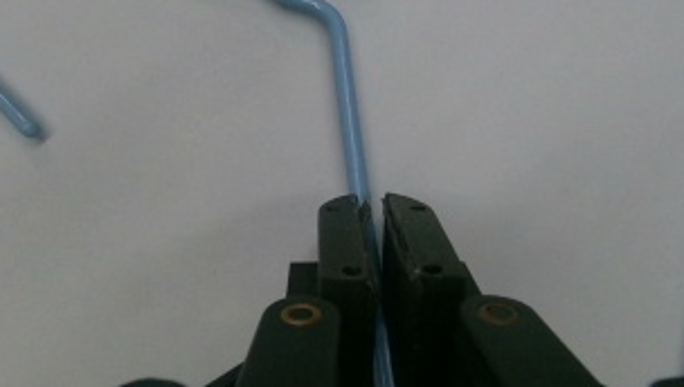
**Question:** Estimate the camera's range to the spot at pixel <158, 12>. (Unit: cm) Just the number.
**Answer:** 12.0

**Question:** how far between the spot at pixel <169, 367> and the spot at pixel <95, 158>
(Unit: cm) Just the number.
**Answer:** 5.1

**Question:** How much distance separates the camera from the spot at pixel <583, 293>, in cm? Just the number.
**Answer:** 10.9

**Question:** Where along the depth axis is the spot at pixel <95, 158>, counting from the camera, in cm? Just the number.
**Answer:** 11.3

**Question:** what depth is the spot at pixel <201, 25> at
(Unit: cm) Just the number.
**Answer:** 12.0

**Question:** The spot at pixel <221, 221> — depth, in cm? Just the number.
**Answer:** 11.1

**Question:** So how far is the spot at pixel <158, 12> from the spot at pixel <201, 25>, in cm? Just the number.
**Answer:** 1.1

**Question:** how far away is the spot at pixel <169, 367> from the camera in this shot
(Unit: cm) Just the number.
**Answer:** 10.4

